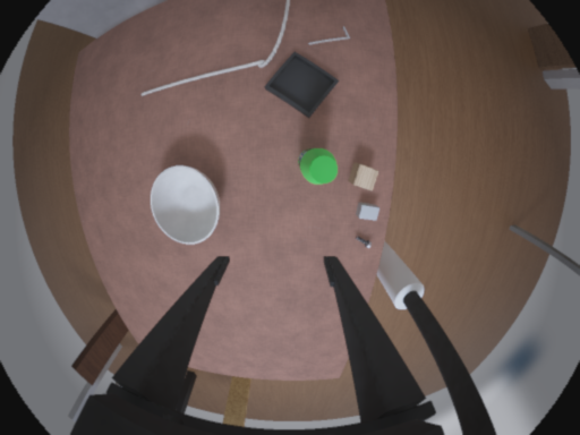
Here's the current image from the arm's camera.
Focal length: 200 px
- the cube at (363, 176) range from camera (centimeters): 31
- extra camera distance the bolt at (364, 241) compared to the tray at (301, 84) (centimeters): 9
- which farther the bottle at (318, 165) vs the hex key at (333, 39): hex key
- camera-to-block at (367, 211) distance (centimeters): 34
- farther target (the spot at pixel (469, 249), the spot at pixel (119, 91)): spot at pixel (469, 249)
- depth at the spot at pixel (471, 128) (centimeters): 84
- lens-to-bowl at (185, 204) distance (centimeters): 36
